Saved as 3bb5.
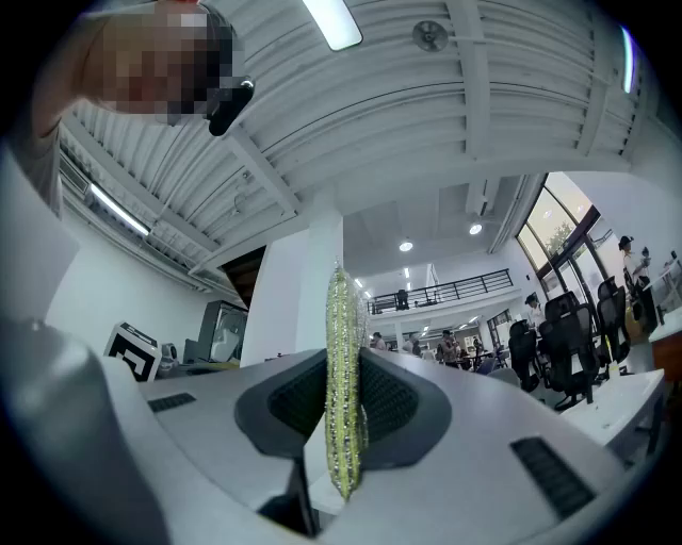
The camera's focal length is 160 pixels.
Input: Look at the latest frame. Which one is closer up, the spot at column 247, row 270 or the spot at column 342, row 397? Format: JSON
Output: {"estimate": "spot at column 342, row 397"}
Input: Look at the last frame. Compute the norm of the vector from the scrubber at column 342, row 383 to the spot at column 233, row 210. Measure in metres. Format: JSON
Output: {"estimate_m": 2.26}
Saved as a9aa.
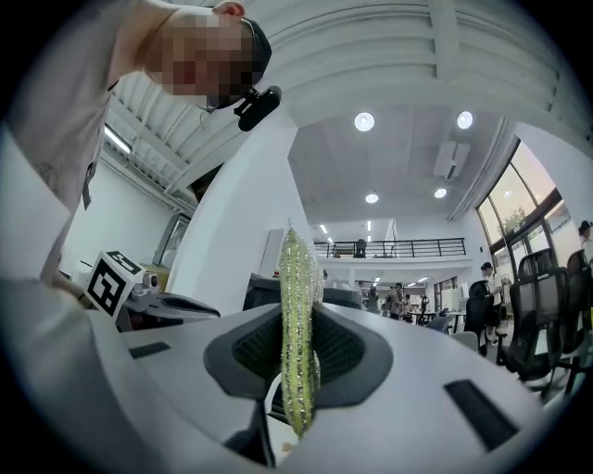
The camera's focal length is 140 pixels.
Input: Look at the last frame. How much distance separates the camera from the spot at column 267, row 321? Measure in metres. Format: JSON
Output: {"estimate_m": 0.07}
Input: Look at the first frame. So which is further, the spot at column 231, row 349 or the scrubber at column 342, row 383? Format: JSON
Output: {"estimate": "spot at column 231, row 349"}
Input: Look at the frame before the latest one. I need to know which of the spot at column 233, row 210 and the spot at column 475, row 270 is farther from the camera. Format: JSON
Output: {"estimate": "spot at column 475, row 270"}
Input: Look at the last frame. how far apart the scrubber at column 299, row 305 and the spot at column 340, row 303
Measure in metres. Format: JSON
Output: {"estimate_m": 0.50}
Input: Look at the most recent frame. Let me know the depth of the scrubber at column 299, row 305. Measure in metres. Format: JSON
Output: {"estimate_m": 0.08}
